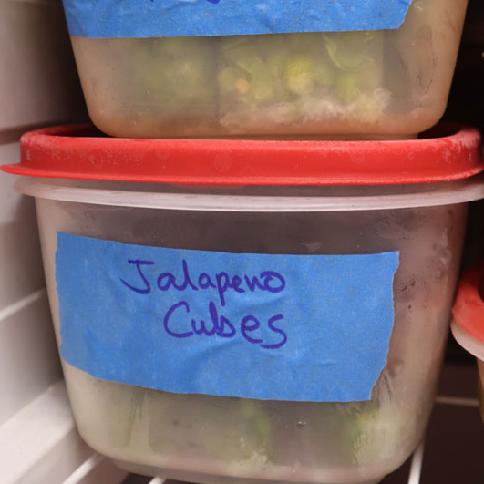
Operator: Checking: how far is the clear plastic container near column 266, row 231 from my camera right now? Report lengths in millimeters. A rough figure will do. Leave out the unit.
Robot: 335
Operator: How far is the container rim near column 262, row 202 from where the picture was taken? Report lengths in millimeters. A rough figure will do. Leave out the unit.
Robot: 330
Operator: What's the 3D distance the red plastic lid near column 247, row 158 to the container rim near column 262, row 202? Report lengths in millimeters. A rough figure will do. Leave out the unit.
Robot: 15
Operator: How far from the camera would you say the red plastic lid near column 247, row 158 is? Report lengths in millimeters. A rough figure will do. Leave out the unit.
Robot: 328
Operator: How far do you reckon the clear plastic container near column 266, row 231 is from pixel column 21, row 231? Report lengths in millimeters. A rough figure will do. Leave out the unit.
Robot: 109
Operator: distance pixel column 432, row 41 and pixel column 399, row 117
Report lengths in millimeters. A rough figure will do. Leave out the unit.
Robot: 27
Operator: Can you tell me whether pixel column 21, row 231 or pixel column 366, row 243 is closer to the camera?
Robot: pixel column 366, row 243
